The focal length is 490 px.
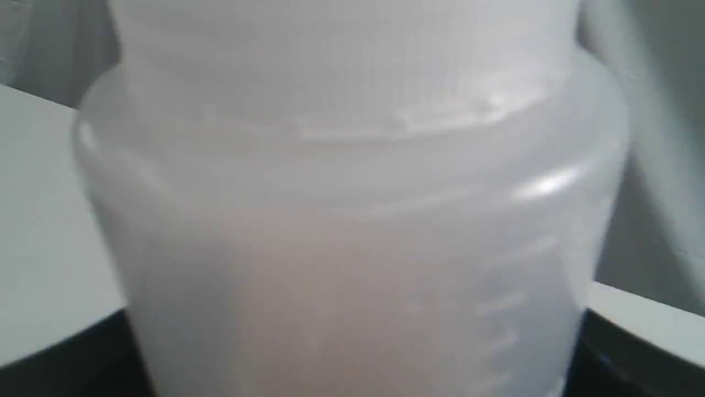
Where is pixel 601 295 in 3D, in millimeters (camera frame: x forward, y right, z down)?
(415, 207, 91)

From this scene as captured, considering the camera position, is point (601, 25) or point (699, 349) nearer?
point (699, 349)

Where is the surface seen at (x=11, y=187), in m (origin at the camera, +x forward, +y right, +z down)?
(0.466, -0.322, 0.000)

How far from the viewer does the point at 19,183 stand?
0.474 meters

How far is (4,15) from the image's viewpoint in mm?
1634

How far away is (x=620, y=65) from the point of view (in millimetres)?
879

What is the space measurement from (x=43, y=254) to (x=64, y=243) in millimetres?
19

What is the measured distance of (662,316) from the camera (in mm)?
399

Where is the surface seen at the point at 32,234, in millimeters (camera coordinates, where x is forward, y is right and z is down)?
(404, -262, 38)

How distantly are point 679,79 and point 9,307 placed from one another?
100.7 cm

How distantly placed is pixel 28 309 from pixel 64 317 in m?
0.027

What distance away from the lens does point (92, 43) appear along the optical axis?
1.445 meters

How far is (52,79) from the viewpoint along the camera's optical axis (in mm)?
1557

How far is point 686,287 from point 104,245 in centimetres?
91.4

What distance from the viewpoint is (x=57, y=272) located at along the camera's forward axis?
14.38 inches

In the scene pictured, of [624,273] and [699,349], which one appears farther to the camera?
[624,273]

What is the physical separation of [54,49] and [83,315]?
1.527m

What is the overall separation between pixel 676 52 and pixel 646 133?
0.161 meters

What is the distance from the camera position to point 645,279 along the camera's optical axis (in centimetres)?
88.0

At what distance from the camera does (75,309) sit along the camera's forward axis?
13.12 inches
